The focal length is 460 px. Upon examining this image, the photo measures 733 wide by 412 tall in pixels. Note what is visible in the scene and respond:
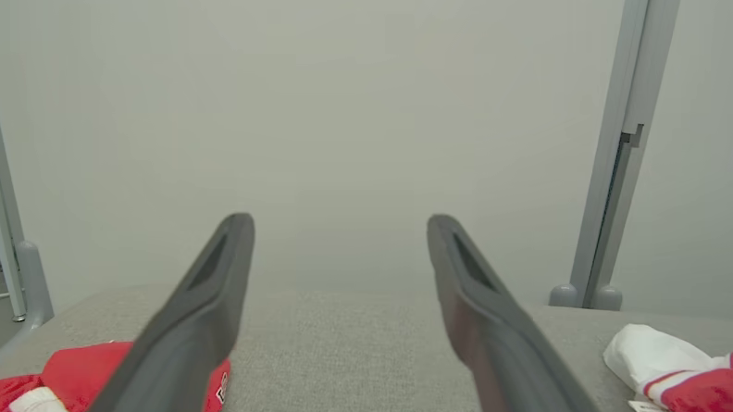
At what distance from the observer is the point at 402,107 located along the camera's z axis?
0.67m

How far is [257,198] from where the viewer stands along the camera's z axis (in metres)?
0.74

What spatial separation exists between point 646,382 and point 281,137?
55.7 centimetres

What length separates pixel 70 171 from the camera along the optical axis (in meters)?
0.76

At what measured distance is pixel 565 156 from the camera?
26.29 inches

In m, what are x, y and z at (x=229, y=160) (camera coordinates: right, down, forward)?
(-0.218, -0.072, 0.723)

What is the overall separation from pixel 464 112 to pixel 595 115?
7.21 inches

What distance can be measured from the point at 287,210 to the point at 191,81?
0.820ft

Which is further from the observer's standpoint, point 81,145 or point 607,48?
point 81,145

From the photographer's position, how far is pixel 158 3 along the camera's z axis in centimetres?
64.8

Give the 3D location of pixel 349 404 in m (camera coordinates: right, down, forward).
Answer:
(-0.012, 0.138, 0.316)

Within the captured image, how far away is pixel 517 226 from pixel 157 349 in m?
0.70

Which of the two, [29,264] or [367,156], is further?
[29,264]

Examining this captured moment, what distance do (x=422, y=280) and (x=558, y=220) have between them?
232 millimetres

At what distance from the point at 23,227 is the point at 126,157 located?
275mm

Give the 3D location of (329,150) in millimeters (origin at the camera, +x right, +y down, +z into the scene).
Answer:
(-57, -85, 700)

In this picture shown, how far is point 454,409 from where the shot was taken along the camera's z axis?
313mm

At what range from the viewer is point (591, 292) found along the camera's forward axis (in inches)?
29.49

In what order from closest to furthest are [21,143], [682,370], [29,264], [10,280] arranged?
[682,370] → [21,143] → [29,264] → [10,280]

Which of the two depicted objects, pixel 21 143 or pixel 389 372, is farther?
pixel 21 143

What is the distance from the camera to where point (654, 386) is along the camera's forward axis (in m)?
0.28

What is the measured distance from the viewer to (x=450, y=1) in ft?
2.00

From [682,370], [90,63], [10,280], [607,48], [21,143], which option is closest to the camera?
[682,370]
